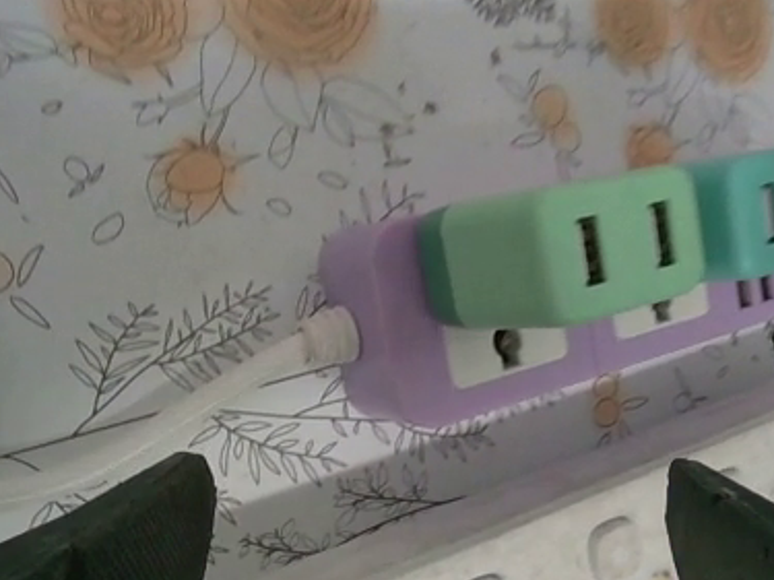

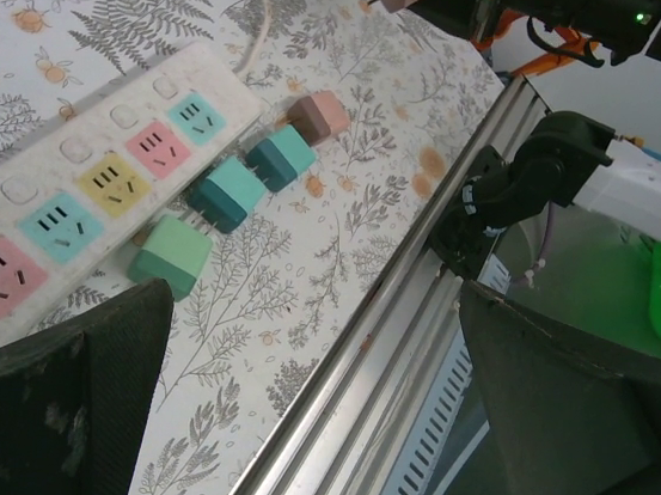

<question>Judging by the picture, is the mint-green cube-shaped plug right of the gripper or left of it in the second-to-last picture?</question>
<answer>right</answer>
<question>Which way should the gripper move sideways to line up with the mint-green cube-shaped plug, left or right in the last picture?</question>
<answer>left</answer>
